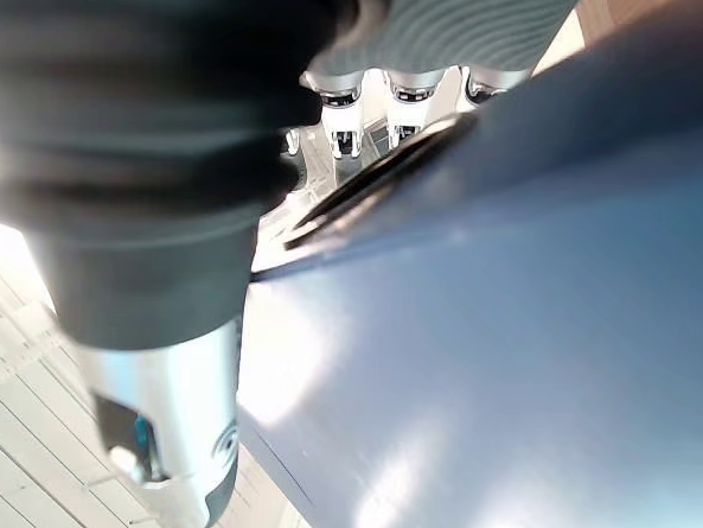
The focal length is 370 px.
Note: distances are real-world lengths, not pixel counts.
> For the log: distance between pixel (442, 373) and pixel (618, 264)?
36 millimetres.
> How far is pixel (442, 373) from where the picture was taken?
73 millimetres.
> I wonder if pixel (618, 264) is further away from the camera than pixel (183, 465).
Nope.
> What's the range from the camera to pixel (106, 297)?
58 millimetres.
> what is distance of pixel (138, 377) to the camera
66 millimetres.
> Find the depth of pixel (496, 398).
69 millimetres.
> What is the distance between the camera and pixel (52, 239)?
52 millimetres.
